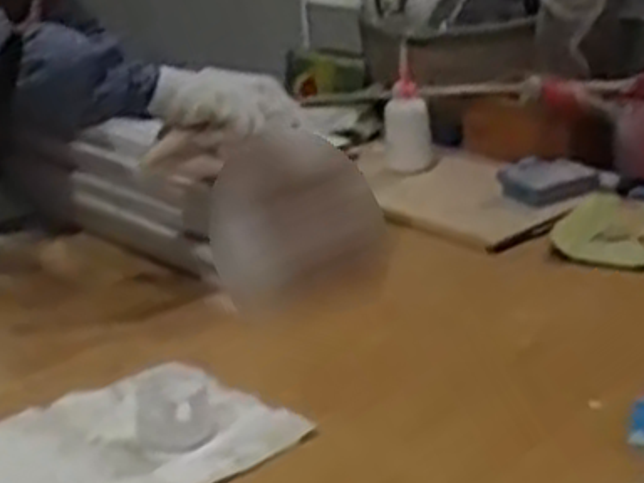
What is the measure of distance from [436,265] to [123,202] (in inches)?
15.03

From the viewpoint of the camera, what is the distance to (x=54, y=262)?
138.4 centimetres

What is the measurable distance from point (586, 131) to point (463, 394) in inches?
23.62

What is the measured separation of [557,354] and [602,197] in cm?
39.1

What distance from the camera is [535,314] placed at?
119.1 centimetres

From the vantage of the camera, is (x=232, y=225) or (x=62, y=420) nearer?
(x=62, y=420)

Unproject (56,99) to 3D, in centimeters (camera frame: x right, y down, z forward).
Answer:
(-24.3, -13.0, 112.2)

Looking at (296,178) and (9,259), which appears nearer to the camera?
(296,178)

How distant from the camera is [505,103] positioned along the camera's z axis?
1.56 metres

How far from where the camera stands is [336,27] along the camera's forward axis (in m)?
2.34

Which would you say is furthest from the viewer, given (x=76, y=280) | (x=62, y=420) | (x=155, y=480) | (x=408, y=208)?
(x=408, y=208)

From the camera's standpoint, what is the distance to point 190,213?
51.99 inches

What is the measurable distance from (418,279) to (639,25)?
0.64m

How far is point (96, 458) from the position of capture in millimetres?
992

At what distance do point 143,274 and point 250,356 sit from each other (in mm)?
340

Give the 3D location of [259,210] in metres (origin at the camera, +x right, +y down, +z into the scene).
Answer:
(-0.064, -0.032, 1.241)

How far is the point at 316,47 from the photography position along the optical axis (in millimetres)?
2377

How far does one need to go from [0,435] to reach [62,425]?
5.4 cm

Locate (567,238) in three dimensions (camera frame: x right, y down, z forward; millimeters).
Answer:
(276, -3, 1350)

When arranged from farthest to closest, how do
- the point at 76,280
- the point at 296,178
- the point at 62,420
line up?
1. the point at 76,280
2. the point at 296,178
3. the point at 62,420

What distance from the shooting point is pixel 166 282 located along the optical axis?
1.41 metres

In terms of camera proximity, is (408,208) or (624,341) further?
(408,208)

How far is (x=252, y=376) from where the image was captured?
43.12 inches
